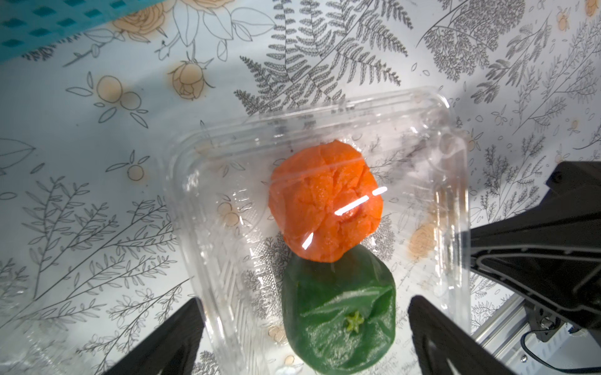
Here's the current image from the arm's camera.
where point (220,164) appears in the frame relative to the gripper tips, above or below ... above
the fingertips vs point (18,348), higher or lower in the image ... higher
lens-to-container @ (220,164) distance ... 5 inches
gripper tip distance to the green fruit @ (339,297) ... 1 inch
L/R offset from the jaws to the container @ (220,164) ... left 2 inches
